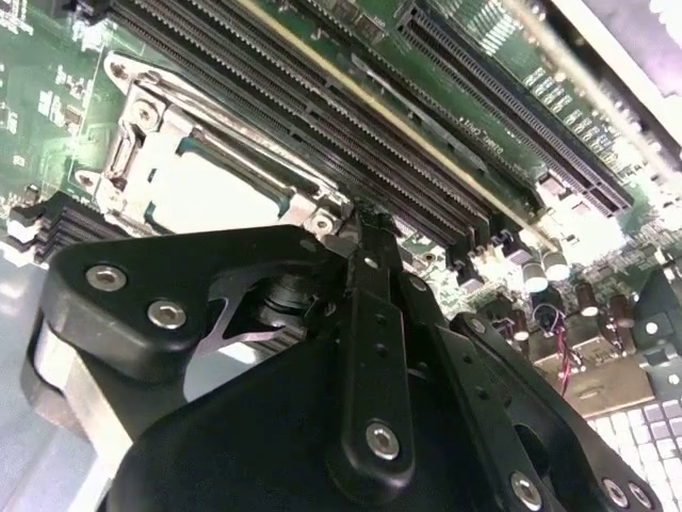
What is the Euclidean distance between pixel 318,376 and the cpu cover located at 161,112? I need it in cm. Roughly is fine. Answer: roughly 10 cm
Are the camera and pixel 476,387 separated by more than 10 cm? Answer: no
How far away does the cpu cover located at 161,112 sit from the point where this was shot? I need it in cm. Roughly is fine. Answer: roughly 13 cm
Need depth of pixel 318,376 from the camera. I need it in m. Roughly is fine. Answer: roughly 0.08 m
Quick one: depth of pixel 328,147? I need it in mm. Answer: roughly 139 mm
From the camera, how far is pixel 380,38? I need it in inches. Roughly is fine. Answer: roughly 4 in
